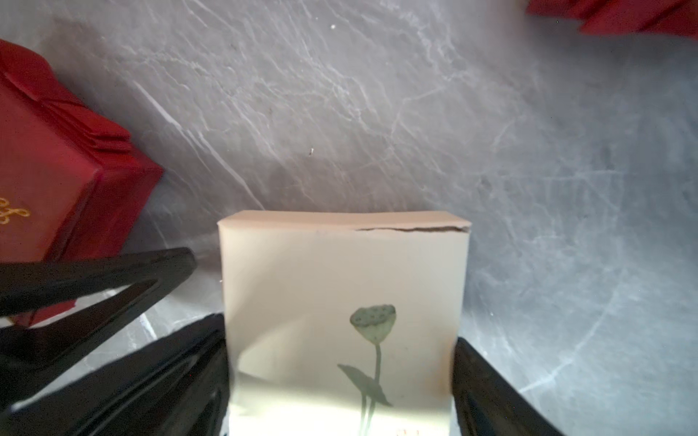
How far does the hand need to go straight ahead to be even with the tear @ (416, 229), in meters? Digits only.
0.011
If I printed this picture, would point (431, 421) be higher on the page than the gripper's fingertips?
no
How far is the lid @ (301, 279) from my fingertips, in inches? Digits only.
1.3
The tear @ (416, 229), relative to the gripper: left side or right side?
right
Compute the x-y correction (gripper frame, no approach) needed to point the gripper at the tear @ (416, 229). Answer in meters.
right 0.025, up 0.045
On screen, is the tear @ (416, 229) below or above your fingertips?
above
